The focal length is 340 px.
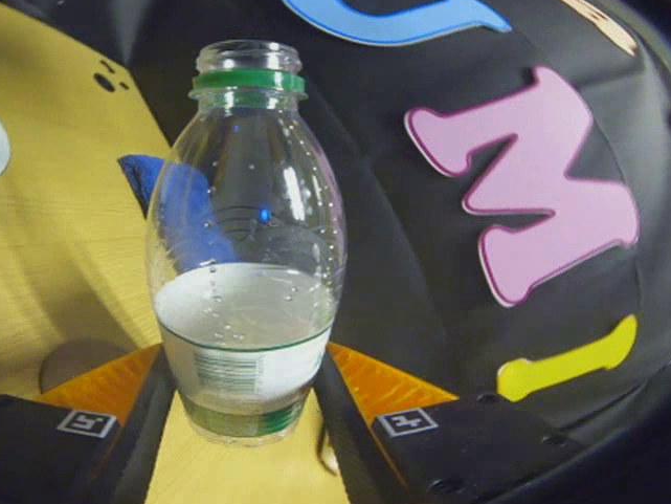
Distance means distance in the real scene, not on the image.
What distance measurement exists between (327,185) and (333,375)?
77mm

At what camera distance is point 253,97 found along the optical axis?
0.087m

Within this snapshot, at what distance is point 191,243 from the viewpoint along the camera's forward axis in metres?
0.085

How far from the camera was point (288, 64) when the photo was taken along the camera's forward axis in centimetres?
9.1

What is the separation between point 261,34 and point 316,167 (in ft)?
1.957

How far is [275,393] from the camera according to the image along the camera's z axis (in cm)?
11.1

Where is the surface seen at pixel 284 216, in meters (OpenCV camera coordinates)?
(-0.013, -0.011, 0.089)

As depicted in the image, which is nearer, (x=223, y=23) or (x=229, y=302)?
(x=229, y=302)

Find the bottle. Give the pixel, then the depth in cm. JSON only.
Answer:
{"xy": [247, 244], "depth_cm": 8.7}

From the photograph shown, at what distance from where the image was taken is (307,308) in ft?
0.329

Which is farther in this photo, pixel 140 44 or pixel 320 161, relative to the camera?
pixel 140 44

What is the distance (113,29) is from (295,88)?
0.687m

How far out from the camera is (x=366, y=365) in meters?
0.131

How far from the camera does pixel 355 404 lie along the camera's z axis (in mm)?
100

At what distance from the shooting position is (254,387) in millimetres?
104

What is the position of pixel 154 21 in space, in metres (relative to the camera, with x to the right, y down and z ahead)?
(-0.299, -0.510, 0.452)

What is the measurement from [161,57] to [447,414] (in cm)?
71.9
